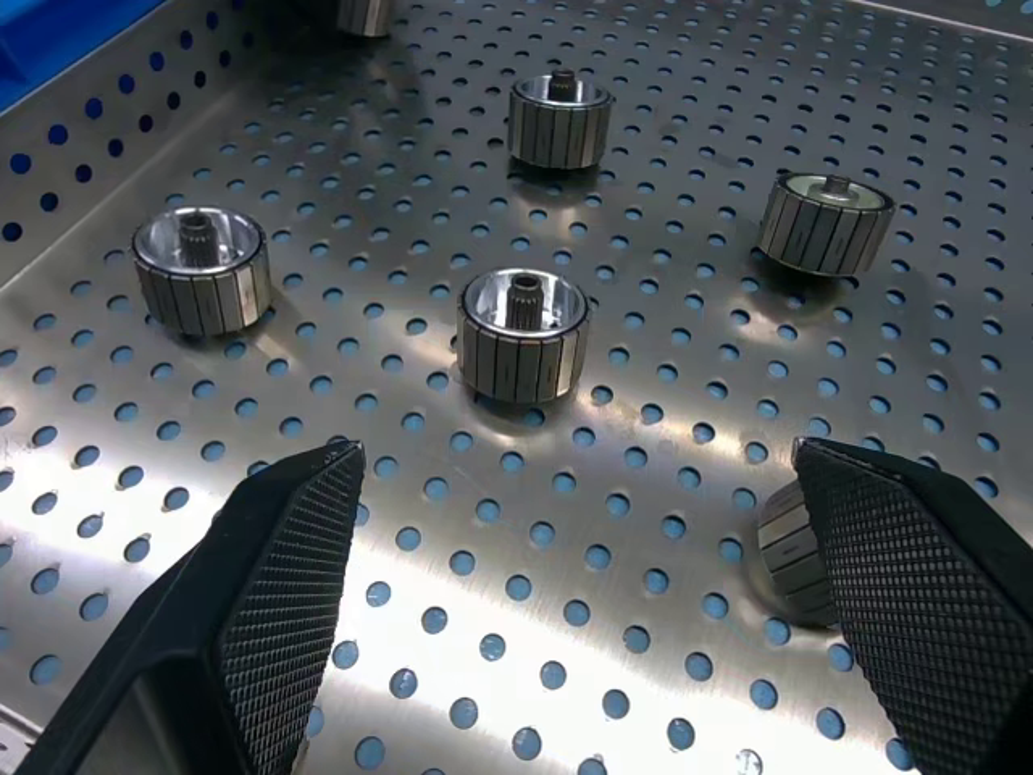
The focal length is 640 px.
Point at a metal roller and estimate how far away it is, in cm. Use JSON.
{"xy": [202, 259], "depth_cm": 19.7}
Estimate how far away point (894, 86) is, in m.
0.323
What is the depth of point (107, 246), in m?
0.236
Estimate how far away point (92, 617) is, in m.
0.162
